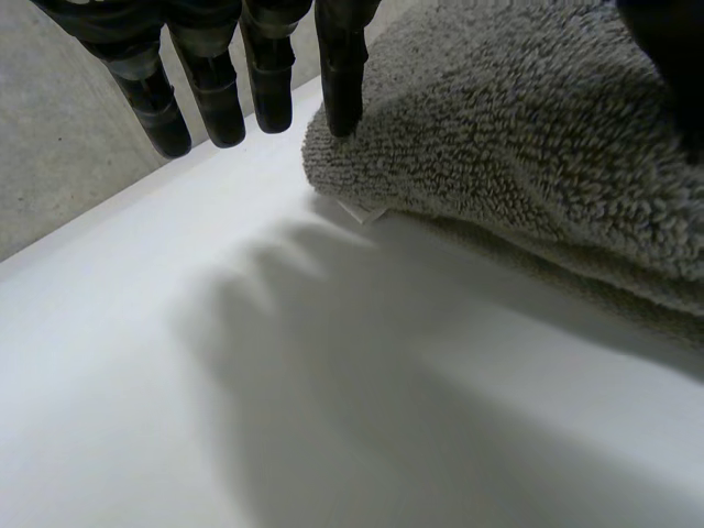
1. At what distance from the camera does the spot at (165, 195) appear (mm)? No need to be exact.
518 mm
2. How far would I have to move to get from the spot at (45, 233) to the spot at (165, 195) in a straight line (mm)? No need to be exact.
166 mm
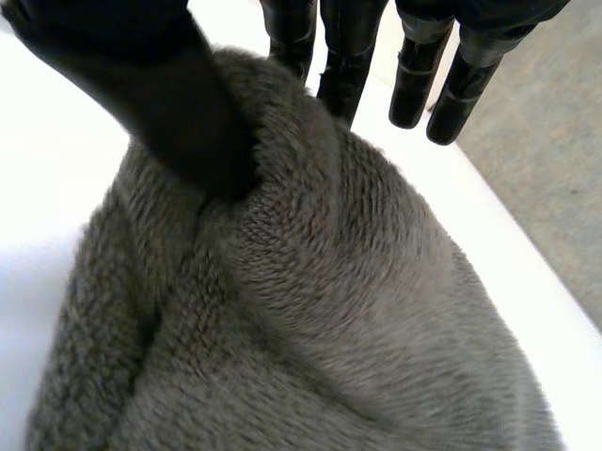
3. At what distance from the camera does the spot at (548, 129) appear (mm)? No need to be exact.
659 mm
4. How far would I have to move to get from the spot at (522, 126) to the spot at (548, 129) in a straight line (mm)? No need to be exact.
56 mm
